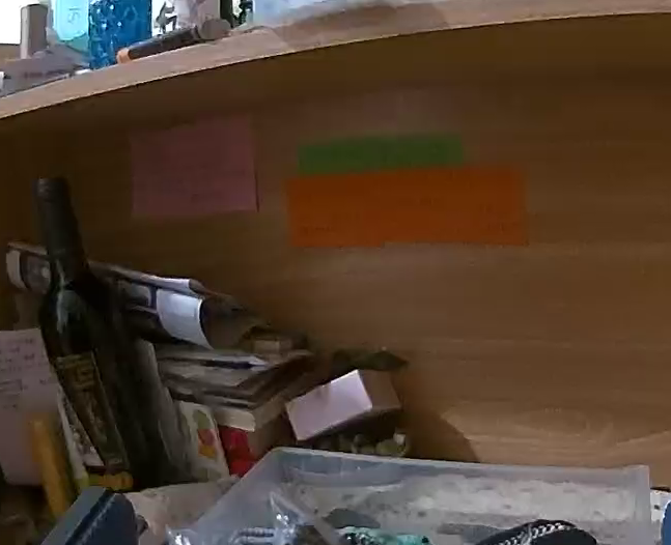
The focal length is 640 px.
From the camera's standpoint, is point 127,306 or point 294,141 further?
point 294,141

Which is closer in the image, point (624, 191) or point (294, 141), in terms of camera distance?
point (624, 191)

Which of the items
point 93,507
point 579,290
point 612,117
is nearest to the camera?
point 93,507

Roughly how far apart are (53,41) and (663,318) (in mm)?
537

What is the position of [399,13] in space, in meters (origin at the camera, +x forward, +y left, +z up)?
(0.281, -0.028, 0.121)

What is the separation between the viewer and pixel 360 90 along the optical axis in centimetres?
49.7

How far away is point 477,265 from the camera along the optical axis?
1.677 ft

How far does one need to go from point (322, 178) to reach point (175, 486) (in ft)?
0.92

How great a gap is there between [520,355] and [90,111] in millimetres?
395

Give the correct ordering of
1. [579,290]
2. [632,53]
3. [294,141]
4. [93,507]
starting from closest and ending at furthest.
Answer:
1. [93,507]
2. [632,53]
3. [579,290]
4. [294,141]

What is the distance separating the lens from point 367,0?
0.902 ft

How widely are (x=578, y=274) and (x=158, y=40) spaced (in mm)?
349

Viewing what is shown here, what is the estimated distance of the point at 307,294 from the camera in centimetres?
58.0

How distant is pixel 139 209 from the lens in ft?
2.10

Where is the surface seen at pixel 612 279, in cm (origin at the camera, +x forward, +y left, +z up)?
(46.8, -21.5, -0.3)

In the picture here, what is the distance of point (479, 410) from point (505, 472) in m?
0.15

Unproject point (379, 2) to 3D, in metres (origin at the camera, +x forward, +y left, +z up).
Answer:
(0.278, -0.018, 0.125)

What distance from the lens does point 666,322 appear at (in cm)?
45.4

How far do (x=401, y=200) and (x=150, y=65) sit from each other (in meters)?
0.25

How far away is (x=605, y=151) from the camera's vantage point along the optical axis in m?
0.45

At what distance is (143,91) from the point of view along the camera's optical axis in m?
0.38

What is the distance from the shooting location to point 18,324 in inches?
22.42

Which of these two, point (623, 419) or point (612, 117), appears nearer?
point (612, 117)
